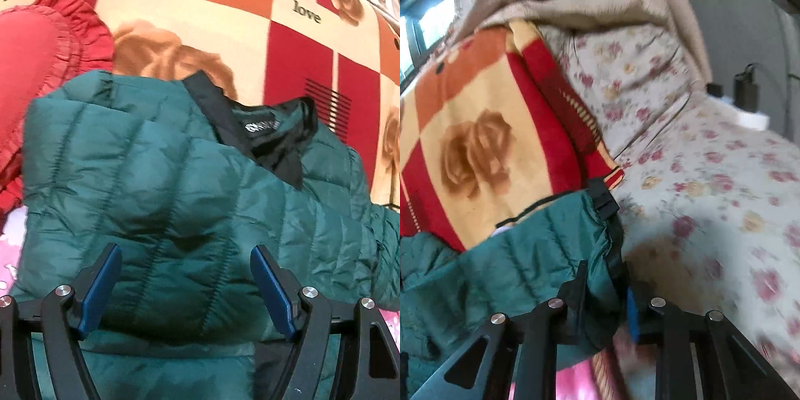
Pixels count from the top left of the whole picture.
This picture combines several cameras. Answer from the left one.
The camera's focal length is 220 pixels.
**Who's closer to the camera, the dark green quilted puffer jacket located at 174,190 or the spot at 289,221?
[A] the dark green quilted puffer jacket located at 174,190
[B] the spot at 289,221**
A

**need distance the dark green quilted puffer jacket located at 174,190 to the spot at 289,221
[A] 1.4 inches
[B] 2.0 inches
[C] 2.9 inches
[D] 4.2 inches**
D

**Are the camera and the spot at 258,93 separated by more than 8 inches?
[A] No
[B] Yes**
B

